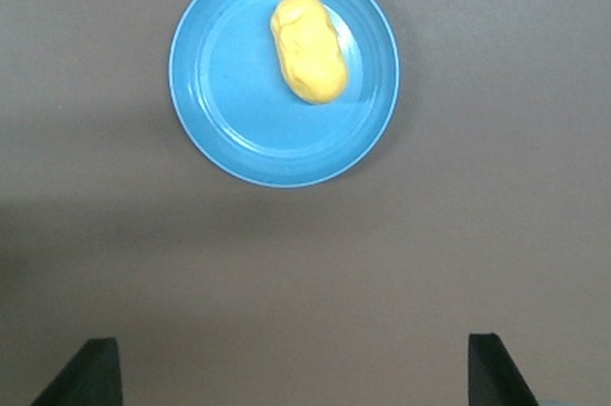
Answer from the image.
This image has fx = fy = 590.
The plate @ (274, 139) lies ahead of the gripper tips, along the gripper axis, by 36.8 cm.
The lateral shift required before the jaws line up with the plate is 3.9 cm to the left.
